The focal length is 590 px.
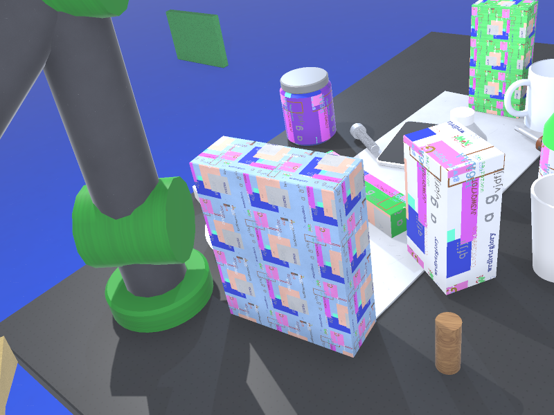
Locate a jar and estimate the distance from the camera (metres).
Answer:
(307,106), 0.969 metres

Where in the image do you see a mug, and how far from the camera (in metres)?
(535,95), 0.909 metres

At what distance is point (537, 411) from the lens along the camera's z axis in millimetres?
538

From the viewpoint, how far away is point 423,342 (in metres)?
0.625

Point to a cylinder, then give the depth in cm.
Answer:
(448,342), 56.0 cm

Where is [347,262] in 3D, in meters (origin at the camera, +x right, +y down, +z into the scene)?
(0.068, 0.053, 0.558)

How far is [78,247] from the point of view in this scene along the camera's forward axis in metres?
0.651

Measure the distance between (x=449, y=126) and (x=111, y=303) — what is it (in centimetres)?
44.4

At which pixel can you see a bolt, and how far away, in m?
(363, 137), 0.968 m

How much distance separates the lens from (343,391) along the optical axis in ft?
1.935

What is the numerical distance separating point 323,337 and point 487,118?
56.0 cm

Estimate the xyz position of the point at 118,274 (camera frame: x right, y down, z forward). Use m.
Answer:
(-0.203, 0.085, 0.747)

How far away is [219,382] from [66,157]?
2166mm

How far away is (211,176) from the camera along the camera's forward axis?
1.901 feet

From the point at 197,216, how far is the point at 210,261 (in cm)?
11.6

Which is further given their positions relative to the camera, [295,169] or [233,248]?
[233,248]

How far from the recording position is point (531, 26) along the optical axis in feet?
2.973

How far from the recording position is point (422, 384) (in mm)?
581

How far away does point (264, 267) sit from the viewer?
61.7 cm

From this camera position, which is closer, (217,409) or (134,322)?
(217,409)
